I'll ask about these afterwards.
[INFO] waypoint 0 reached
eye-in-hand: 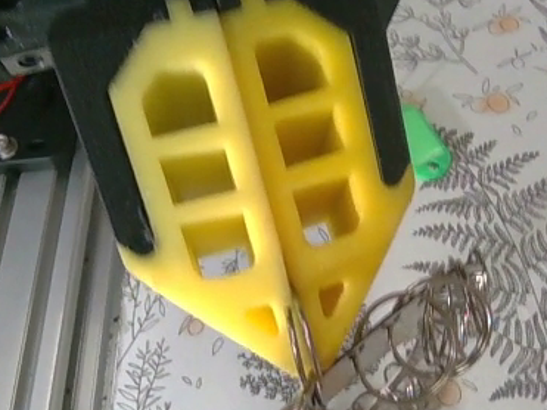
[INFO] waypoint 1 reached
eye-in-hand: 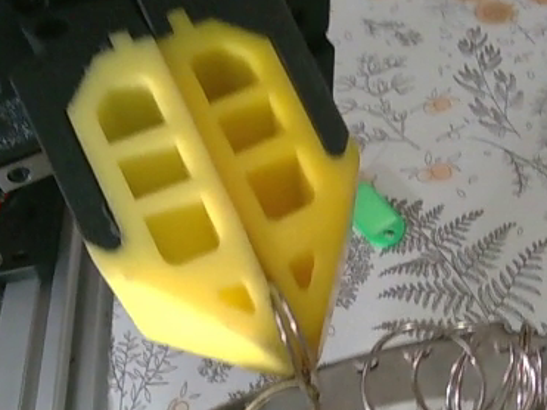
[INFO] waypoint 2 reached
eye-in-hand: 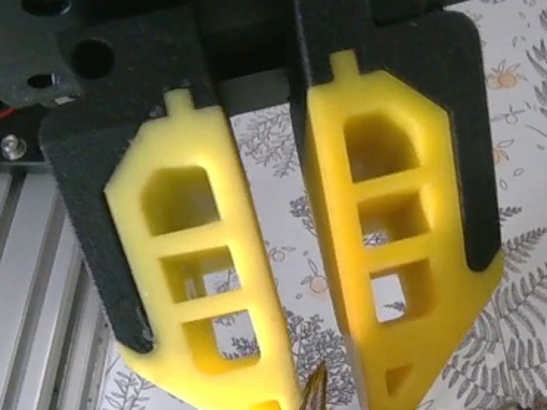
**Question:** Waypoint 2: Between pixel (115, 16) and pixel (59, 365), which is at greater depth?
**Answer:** pixel (59, 365)

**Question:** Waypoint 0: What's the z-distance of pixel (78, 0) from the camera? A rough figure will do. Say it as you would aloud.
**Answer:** four inches

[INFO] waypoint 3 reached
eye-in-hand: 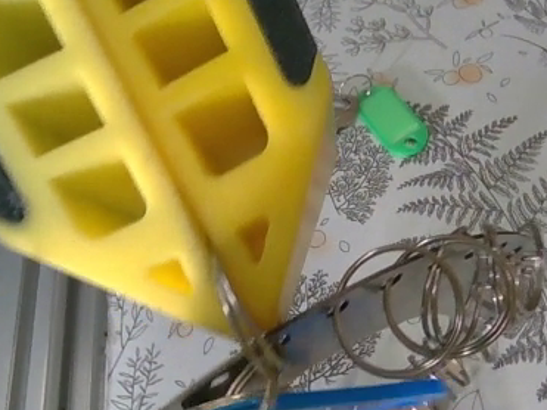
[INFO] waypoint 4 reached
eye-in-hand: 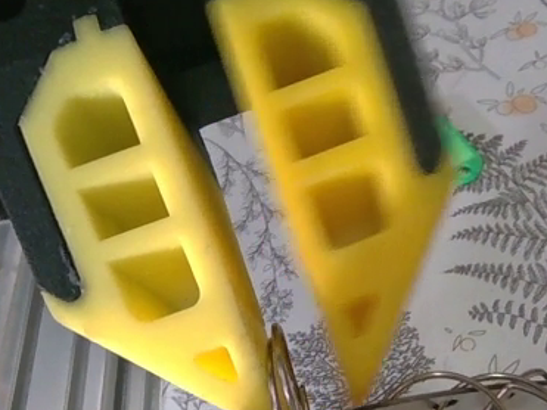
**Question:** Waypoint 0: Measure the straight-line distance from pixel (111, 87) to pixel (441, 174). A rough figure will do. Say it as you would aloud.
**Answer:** nine inches

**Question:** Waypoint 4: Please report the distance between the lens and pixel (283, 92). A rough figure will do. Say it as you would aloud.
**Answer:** three inches

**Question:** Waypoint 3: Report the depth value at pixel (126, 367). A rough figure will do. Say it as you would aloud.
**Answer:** ten inches

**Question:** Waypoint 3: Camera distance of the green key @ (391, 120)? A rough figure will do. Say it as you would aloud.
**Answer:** eleven inches

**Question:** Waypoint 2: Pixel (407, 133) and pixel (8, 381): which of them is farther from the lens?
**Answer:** pixel (8, 381)

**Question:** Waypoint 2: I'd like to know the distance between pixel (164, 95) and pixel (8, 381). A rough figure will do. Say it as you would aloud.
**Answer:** nine inches

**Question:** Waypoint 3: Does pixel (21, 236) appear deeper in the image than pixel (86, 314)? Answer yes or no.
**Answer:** no

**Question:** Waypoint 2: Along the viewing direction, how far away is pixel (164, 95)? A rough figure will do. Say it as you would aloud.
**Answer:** three inches

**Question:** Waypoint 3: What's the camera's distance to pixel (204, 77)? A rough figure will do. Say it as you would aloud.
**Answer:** three inches

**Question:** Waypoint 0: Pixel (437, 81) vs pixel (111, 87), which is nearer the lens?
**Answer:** pixel (111, 87)

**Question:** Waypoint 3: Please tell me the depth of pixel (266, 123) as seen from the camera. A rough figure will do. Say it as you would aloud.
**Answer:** three inches

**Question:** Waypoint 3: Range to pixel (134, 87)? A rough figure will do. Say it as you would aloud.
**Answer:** three inches

